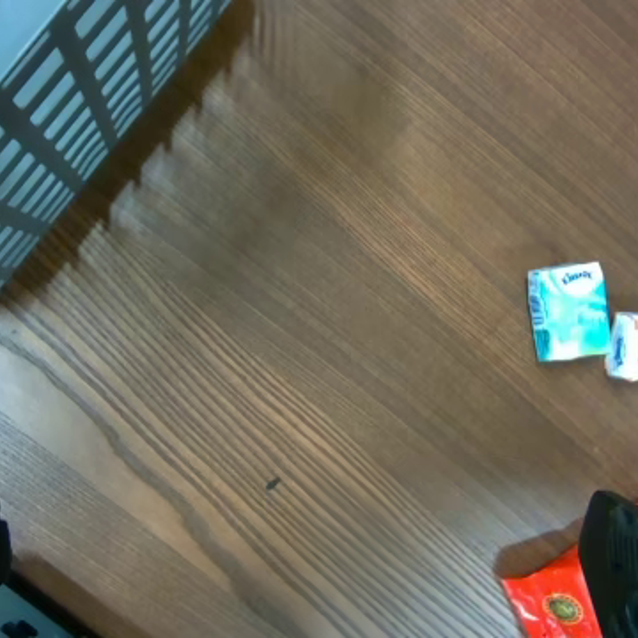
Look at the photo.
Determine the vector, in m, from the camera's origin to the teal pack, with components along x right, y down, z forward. (0.205, -0.027, 0.438)
